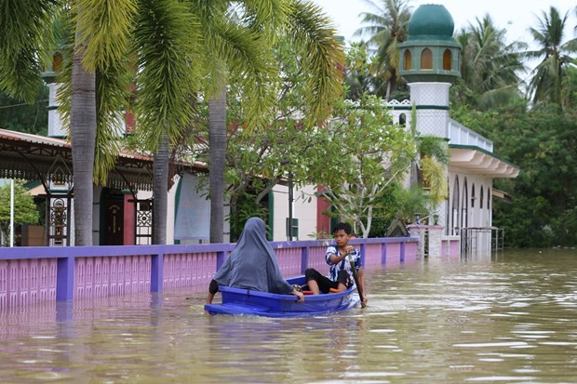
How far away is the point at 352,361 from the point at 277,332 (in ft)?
9.48

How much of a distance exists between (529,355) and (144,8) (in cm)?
1157

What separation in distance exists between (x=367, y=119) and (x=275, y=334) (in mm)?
20716

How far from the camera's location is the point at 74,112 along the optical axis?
2030 cm

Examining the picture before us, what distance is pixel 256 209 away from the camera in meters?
35.9

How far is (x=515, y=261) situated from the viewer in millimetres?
43562

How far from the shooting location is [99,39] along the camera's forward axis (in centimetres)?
1777

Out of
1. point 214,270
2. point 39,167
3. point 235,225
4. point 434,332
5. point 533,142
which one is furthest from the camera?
point 533,142

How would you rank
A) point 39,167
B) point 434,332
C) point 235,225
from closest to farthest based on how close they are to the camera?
point 434,332 < point 39,167 < point 235,225

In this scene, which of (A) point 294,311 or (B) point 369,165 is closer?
(A) point 294,311

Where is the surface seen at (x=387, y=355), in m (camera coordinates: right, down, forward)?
(0.98, 1.62, 11.48)

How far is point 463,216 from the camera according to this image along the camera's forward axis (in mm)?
58750

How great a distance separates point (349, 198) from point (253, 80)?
19.8 metres

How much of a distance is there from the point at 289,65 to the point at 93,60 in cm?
1373

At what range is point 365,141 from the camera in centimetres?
3356

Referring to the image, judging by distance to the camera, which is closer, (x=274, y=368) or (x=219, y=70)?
(x=274, y=368)

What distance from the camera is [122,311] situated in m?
16.7

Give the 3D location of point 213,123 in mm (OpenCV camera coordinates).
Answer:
(-1708, -1570, 26516)

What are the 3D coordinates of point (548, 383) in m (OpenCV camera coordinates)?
(2.15, 1.58, 9.59)

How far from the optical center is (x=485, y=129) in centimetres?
7031

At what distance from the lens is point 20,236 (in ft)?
155

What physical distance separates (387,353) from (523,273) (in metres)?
21.9

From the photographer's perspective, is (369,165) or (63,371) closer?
(63,371)
